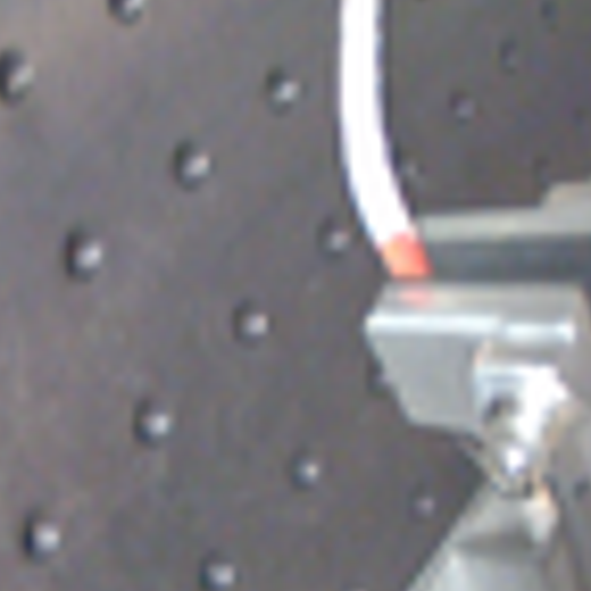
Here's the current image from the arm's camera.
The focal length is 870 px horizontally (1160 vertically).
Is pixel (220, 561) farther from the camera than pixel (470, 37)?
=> No.
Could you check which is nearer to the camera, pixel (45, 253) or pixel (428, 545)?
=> Pixel (45, 253) is the nearer one.
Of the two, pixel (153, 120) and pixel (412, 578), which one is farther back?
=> I think pixel (412, 578).
